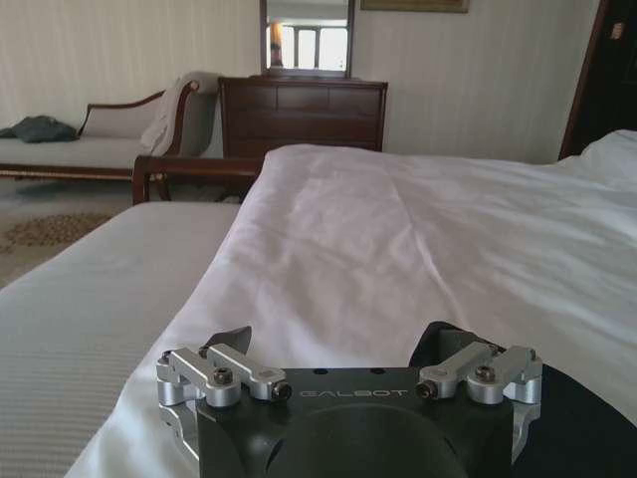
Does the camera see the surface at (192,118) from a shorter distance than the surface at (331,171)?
Nope.

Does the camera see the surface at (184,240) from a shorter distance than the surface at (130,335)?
Nope.

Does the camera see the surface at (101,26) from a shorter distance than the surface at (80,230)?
Nope.

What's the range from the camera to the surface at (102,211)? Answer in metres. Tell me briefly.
2.56m from the camera.

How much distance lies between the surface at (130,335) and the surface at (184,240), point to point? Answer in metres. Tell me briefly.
Looks like 0.42m.

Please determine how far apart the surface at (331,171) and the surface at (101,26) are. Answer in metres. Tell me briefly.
It comes to 2.95m.

